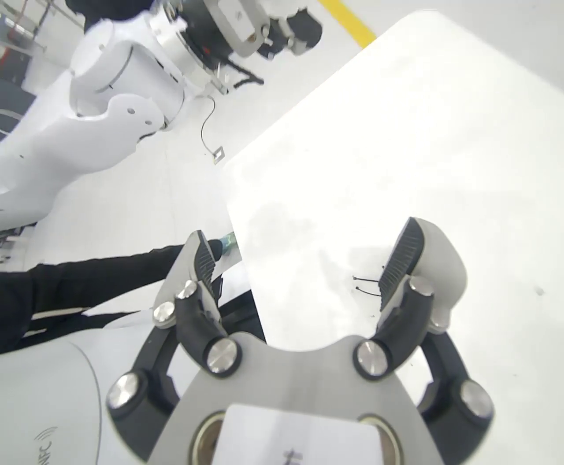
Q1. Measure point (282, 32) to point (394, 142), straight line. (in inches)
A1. My estimate is 9.6 inches.

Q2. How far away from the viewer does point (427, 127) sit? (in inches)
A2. Roughly 13.3 inches from the viewpoint.

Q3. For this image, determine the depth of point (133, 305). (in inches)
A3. Point (133, 305) sits about 63.9 inches away.

